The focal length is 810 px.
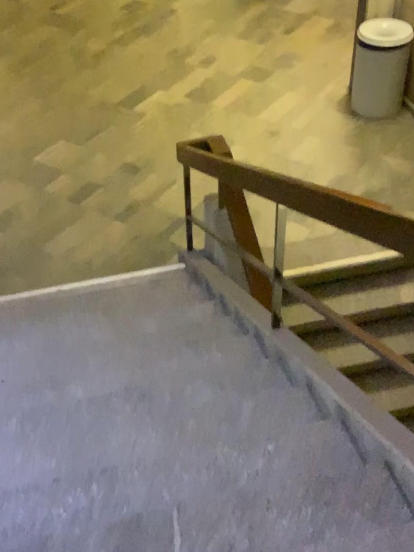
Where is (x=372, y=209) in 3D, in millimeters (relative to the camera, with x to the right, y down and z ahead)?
(507, -203, 2529)

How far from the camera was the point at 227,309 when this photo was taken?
4.44 metres

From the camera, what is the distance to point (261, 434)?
9.71 feet

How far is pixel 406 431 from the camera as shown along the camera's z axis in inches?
104

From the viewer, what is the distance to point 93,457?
2.94 meters

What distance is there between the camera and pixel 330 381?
3.06 metres

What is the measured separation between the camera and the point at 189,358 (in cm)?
380

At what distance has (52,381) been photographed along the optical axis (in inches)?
146

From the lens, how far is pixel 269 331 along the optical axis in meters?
3.96

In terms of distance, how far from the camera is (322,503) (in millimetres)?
2490
